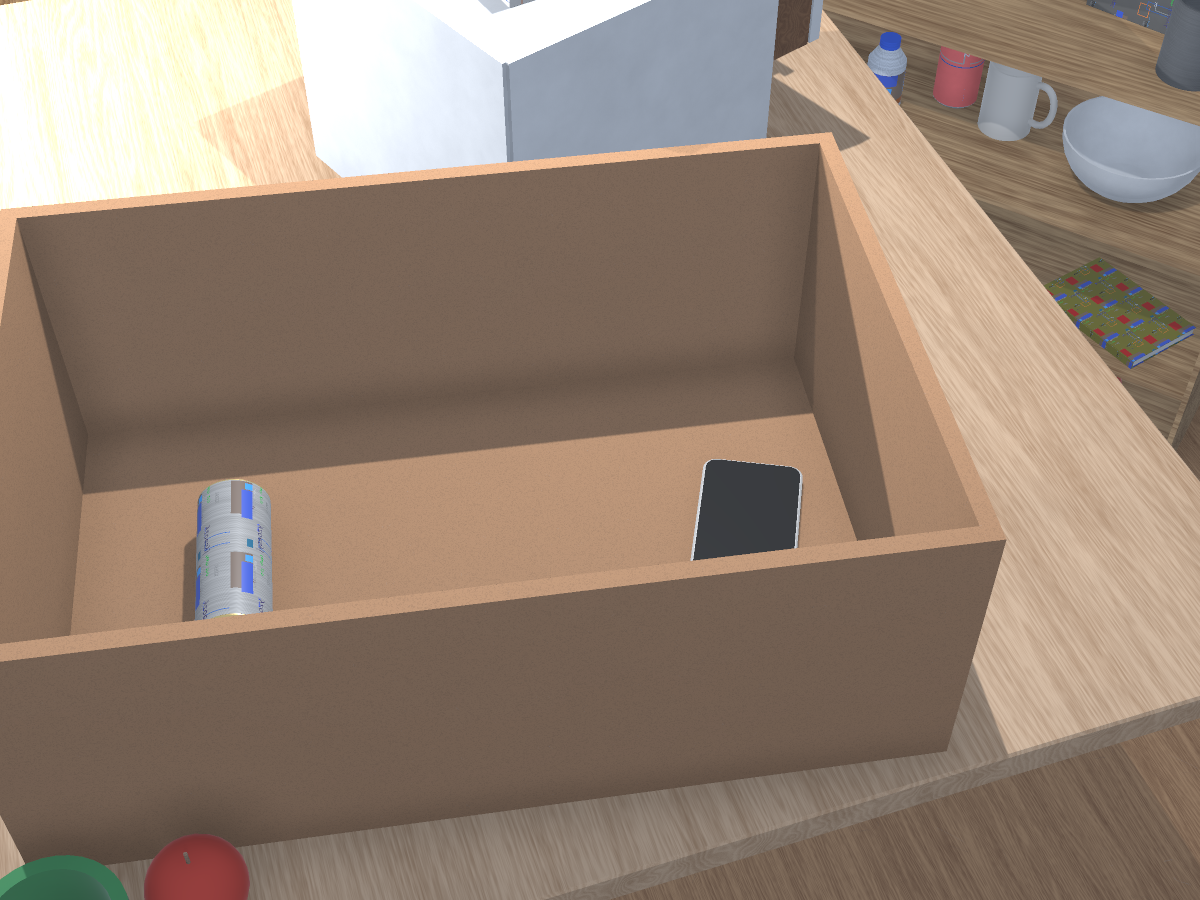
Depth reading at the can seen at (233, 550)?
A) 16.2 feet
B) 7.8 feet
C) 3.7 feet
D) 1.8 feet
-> C)
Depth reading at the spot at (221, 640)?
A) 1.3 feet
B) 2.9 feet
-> B)
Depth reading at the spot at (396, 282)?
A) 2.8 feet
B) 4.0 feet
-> B)
